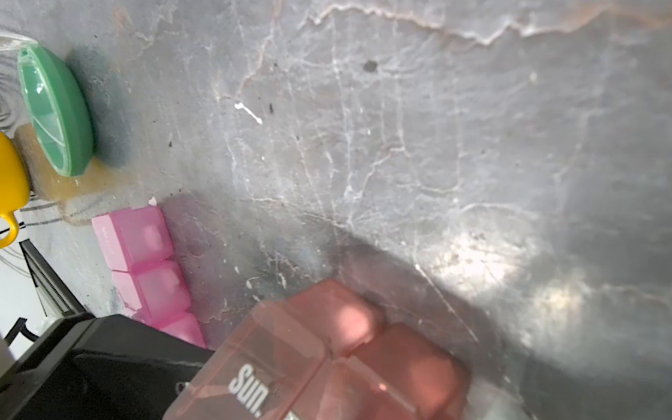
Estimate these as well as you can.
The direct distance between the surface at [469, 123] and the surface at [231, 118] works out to 96 millimeters.
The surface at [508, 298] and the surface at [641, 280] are 27 millimeters apart.
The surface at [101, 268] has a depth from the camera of 369 millimeters.
